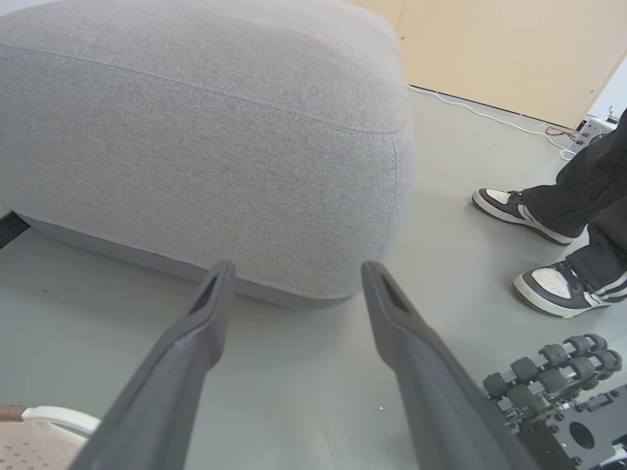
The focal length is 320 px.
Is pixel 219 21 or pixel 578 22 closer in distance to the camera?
pixel 219 21

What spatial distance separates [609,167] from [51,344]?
1018 mm

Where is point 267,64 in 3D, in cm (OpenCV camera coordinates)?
(-4.6, -16.9, 31.2)

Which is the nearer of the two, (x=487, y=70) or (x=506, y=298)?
(x=506, y=298)

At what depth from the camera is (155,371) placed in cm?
6.2

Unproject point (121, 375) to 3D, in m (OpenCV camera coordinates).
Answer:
(-0.244, 0.179, 0.399)

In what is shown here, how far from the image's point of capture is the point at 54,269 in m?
0.49

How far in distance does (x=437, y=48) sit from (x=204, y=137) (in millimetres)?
1710

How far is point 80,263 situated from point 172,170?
12.79 inches

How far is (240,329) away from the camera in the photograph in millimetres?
480

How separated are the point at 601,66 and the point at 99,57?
7.022 ft

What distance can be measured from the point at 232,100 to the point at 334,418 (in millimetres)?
393

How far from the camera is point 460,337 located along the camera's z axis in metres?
0.56

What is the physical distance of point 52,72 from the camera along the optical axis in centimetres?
29.8

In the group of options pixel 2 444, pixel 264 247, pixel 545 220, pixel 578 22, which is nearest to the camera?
pixel 2 444

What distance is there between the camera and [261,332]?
485 millimetres

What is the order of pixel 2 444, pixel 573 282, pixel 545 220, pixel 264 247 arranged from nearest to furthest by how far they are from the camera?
pixel 2 444 → pixel 264 247 → pixel 573 282 → pixel 545 220

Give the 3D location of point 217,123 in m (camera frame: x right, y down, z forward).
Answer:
(-0.090, -0.105, 0.296)

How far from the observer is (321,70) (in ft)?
1.07

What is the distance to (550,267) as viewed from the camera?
0.66 m

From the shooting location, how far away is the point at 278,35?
1.209 ft

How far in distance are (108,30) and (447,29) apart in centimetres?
169.5

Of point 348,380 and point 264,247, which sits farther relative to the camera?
point 348,380
